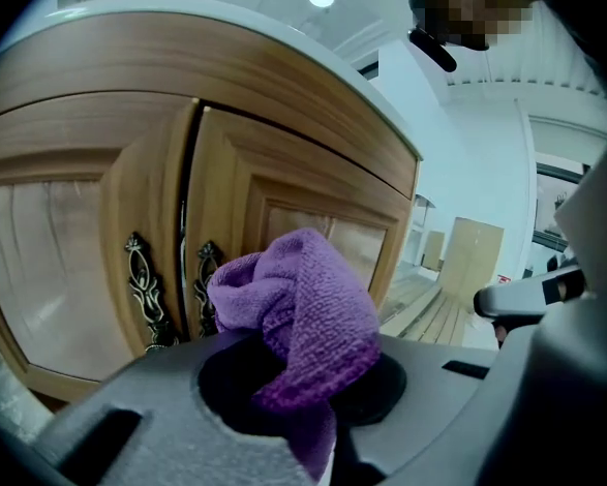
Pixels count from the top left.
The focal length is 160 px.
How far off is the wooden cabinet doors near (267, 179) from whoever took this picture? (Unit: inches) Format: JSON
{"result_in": 3.7}
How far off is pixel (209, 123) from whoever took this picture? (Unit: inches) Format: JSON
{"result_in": 2.6}
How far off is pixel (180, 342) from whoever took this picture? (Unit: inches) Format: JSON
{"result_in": 3.3}
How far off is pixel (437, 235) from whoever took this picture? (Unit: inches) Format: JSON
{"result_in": 65.0}
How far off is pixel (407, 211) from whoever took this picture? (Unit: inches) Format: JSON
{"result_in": 8.4}
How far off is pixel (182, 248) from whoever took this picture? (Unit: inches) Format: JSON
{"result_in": 3.0}
